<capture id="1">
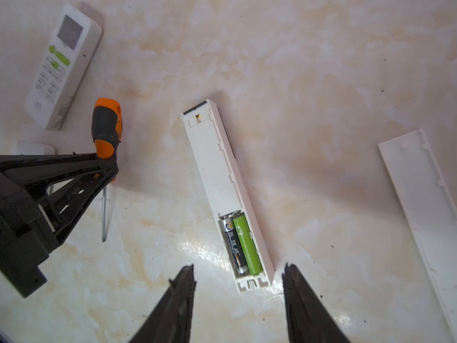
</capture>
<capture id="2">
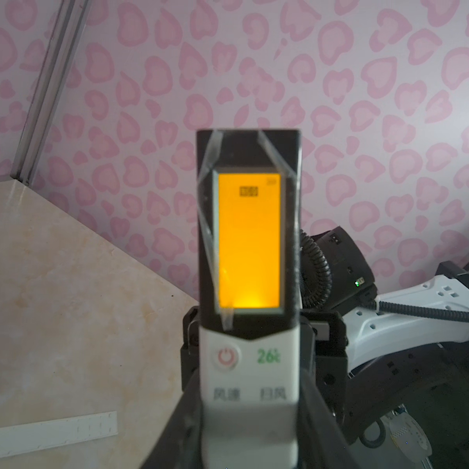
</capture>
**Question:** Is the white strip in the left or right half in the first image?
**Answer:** right

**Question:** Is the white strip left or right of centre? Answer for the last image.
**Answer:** left

